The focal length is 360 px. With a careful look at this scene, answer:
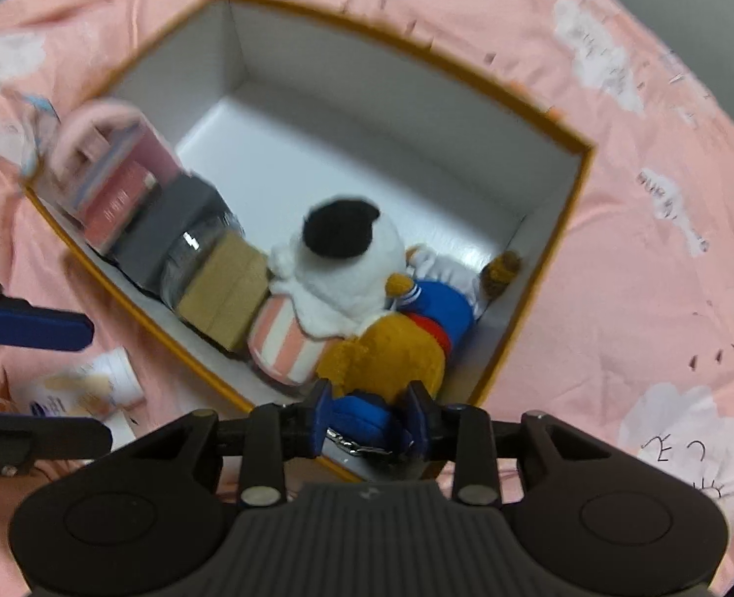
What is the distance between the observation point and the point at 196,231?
203 mm

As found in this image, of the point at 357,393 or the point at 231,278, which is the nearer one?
the point at 357,393

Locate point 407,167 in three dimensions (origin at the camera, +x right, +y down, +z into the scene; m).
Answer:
(0.033, -0.107, 0.286)

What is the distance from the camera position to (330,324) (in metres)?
0.189

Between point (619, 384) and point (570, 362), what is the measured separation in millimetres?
50

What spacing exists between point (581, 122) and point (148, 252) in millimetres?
474

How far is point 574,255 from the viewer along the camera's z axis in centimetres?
25.8

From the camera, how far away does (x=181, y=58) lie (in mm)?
226

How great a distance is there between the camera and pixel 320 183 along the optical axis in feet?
0.924

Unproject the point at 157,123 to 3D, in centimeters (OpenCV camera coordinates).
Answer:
(-17.7, -14.8, 25.1)

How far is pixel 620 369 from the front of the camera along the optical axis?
0.226 m

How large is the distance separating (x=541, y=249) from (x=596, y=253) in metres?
0.131

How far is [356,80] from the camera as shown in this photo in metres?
0.248

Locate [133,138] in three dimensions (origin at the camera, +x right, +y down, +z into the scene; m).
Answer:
(-0.147, -0.101, 0.182)

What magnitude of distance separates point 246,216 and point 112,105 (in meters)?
0.137

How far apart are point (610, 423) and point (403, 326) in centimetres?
18.7

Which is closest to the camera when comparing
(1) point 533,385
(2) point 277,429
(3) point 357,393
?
(2) point 277,429

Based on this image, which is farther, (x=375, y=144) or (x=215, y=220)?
(x=375, y=144)

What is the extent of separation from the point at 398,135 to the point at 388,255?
14.1 cm

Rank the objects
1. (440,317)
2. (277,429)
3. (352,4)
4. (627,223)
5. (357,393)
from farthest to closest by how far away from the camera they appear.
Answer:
(352,4) > (627,223) > (440,317) > (357,393) > (277,429)

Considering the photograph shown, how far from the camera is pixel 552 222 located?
0.177 metres

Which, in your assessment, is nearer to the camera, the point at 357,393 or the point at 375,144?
the point at 357,393

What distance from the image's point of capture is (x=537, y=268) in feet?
0.535
